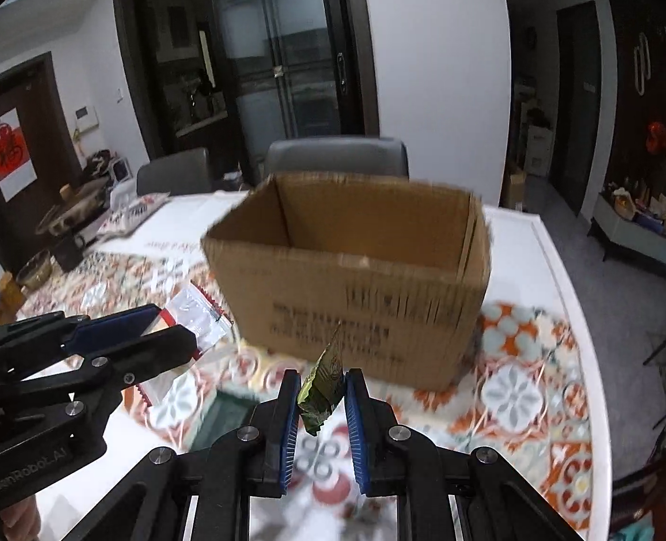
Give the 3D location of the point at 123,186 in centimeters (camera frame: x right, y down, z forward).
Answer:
(-60.5, -26.6, 67.1)

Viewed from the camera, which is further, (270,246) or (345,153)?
(345,153)

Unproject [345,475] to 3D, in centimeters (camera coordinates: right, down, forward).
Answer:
(1.2, 17.5, 20.6)

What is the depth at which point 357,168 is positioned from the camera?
0.659 metres

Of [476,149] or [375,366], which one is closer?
[375,366]

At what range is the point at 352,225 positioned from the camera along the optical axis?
343 mm

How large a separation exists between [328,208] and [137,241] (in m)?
0.554

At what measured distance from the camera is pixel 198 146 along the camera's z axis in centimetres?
204.6

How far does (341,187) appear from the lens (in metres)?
0.315

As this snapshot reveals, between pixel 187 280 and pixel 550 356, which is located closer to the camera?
pixel 550 356

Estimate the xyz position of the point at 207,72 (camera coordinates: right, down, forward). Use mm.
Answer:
(-1414, -2378, 2614)

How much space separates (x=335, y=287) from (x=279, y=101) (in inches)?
59.03

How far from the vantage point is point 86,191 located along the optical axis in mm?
638

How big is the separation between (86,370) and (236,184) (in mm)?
2474

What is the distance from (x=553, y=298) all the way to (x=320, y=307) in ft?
1.152

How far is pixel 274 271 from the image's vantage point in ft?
0.724

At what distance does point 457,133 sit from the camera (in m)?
1.119

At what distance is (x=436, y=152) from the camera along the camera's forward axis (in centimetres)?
120.8

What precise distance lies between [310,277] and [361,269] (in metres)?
0.041

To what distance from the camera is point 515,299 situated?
344 millimetres

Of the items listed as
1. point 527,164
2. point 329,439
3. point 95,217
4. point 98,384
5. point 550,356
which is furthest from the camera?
point 527,164

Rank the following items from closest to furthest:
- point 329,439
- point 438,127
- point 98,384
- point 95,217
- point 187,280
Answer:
point 98,384 → point 329,439 → point 187,280 → point 95,217 → point 438,127

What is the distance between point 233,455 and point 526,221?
636mm
